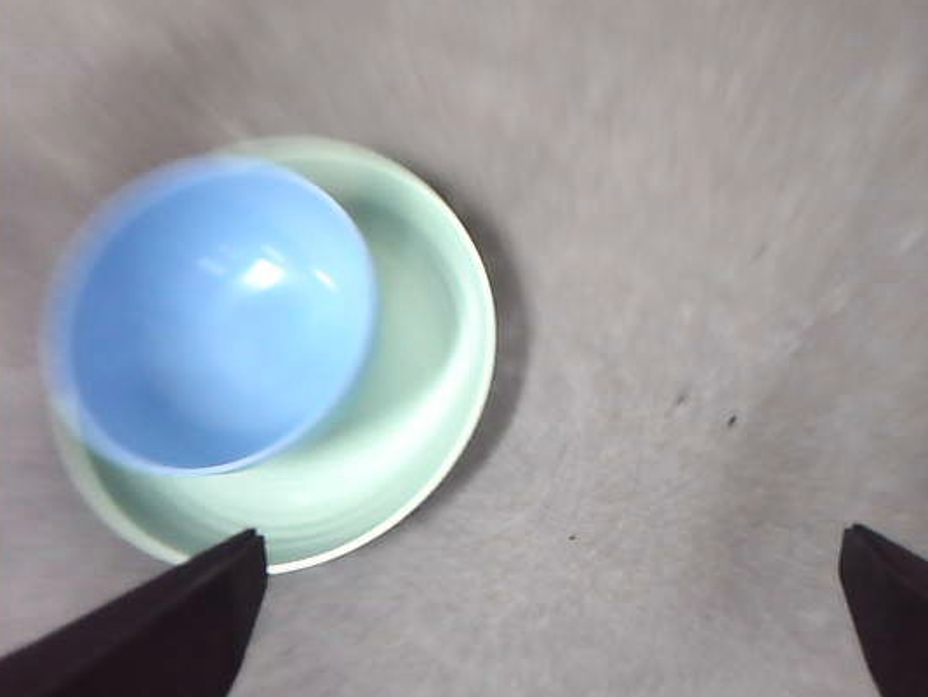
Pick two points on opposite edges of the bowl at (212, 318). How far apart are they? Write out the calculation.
Actual size ~ 13.2 cm
Edge pixels: (211, 157), (211, 471)
Size in pixels = 471 - 157 = 314 px
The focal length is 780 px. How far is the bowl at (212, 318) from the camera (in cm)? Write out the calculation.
Distance from the camera = focal length * actual size / size in pixels = 780 * 13.2 / 314 = 32.8 cm
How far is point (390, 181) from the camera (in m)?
0.36
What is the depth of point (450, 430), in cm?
35.0
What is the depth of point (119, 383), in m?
0.34
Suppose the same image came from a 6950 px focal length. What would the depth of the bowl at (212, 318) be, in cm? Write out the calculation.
Distance from the camera = focal length * actual size / size in pixels = 6950 * 13.2 / 314 = 292.2 cm
